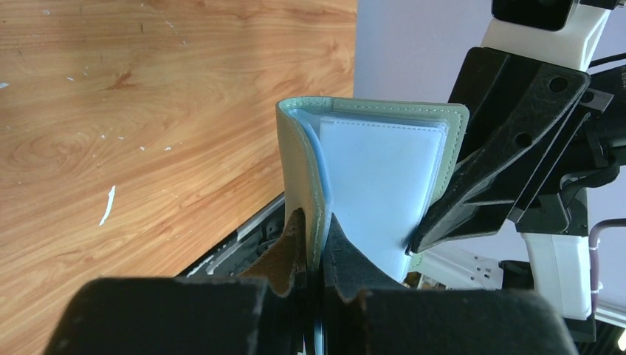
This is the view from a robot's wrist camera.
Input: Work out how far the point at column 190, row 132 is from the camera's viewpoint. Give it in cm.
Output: Roughly 32 cm
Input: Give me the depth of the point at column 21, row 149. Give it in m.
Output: Roughly 0.20 m
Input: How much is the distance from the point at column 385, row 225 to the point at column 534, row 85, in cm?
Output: Roughly 11 cm
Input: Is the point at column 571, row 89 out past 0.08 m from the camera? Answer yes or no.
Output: Yes
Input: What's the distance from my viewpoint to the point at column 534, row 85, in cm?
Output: Roughly 17 cm
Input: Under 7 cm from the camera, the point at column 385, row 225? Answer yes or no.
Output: No
